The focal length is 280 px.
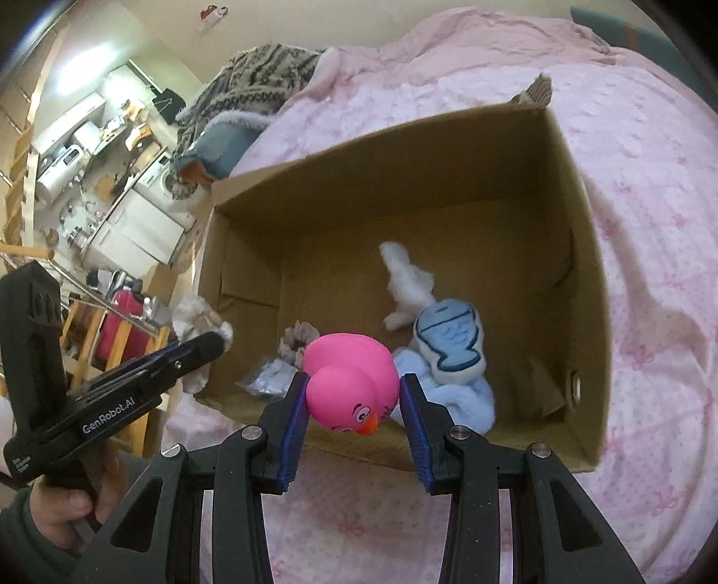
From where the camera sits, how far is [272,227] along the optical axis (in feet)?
0.90

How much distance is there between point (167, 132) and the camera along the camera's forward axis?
1.98 m

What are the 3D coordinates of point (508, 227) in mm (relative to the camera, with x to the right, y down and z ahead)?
(122, -67, 192)

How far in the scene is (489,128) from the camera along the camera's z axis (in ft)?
0.40

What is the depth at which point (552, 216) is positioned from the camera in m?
0.15

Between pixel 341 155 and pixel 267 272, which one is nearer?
pixel 341 155

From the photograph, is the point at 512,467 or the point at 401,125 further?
the point at 401,125

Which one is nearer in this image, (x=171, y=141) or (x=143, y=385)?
(x=143, y=385)

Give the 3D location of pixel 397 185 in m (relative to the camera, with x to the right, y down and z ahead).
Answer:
(0.031, -0.098, 0.198)

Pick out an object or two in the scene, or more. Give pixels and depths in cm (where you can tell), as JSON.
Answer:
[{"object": "pink rubber duck", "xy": [350, 382], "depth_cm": 9.8}, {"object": "small clear packet", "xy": [266, 382]}, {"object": "light blue plush toy", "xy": [448, 346], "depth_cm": 15.0}, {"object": "box", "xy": [597, 314]}, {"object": "grey-beige scrunchie", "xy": [296, 343]}, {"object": "pale cloth", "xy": [197, 316], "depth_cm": 16.2}]

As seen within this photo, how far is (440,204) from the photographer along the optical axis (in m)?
0.22

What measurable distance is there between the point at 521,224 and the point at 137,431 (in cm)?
167.3

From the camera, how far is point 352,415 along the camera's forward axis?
95 millimetres

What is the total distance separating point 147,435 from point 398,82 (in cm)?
190.3

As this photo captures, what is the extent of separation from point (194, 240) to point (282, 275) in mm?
2436

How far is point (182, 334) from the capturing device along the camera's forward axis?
155 mm

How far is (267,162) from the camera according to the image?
0.48 metres

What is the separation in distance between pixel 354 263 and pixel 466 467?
220 millimetres
